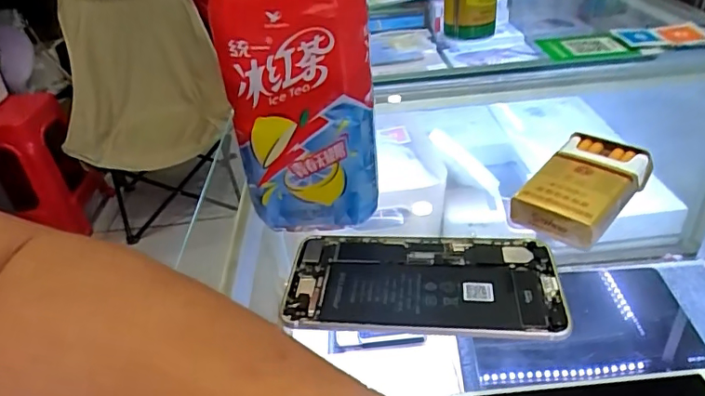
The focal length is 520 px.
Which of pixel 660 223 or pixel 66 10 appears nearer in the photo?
pixel 660 223

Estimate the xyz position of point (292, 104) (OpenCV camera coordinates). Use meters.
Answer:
(-0.035, -0.054, 0.299)

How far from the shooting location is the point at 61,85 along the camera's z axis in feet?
6.81

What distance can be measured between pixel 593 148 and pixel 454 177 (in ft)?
1.09

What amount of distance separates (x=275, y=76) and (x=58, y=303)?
6.13 inches

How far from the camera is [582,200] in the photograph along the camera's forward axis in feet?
1.06

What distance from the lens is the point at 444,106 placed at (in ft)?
2.97

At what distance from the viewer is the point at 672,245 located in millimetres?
729

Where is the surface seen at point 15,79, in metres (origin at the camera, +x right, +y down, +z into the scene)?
(-1.195, -0.420, 1.843)

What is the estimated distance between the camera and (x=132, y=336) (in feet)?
0.63

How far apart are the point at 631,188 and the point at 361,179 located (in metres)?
0.18

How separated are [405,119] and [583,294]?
1.394 feet

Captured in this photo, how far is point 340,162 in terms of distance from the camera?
32.1cm

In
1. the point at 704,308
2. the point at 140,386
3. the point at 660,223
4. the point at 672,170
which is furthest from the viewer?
the point at 672,170

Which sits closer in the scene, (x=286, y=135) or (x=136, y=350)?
(x=136, y=350)

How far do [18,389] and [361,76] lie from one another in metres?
0.22

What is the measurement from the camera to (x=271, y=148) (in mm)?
311

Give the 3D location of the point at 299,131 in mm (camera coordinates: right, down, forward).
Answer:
(-31, -40, 309)

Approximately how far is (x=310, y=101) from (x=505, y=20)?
1.28 meters

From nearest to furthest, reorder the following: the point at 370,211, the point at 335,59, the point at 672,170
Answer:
the point at 335,59
the point at 370,211
the point at 672,170

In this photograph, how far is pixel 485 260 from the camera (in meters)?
0.32

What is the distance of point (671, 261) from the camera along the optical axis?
2.296 ft

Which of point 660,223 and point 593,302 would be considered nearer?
point 593,302
